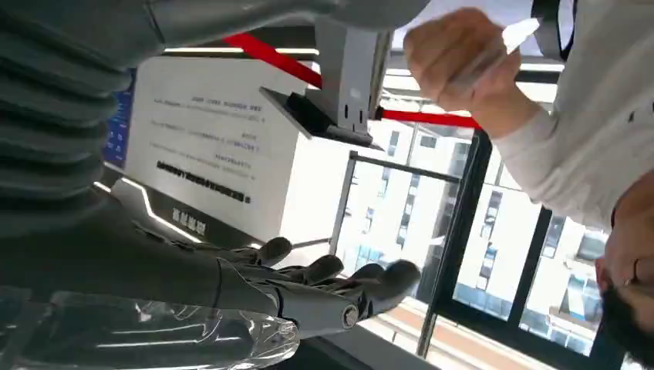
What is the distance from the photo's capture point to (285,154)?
3157 millimetres

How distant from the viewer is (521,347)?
2701 millimetres

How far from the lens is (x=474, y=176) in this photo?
3.092 metres

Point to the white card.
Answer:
(519, 31)

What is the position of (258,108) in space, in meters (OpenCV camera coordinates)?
(-0.701, -0.808, 3.395)

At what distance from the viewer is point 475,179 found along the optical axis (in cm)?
309.3

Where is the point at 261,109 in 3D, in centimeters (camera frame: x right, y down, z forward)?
(-67.3, -79.5, 337.5)

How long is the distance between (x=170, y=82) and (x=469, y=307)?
4339mm

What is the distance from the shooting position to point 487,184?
3133 mm

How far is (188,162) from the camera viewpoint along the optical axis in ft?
13.091

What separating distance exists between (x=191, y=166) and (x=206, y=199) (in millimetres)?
482

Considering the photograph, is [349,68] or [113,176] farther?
[113,176]

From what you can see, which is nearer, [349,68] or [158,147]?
[349,68]

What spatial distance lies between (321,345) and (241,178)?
187.6 cm

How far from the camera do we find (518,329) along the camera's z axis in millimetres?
2809

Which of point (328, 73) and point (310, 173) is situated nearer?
point (328, 73)

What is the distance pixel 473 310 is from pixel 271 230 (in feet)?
6.665

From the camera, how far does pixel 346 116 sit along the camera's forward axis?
1.174 metres
